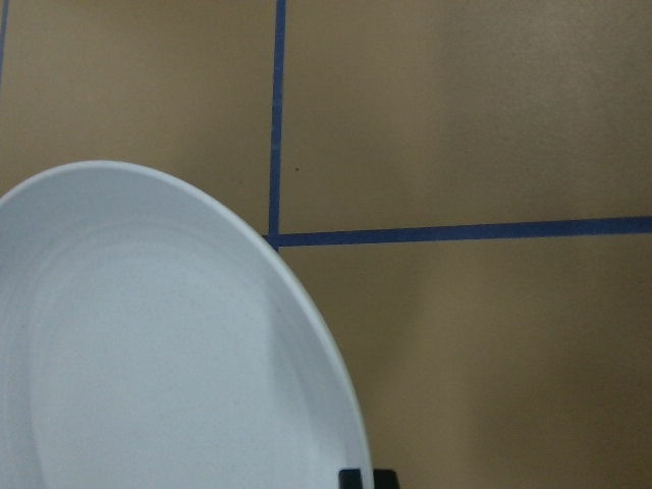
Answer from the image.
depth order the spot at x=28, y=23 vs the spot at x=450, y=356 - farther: The spot at x=28, y=23
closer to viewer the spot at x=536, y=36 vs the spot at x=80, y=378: The spot at x=80, y=378
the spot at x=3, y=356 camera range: 0.214 metres
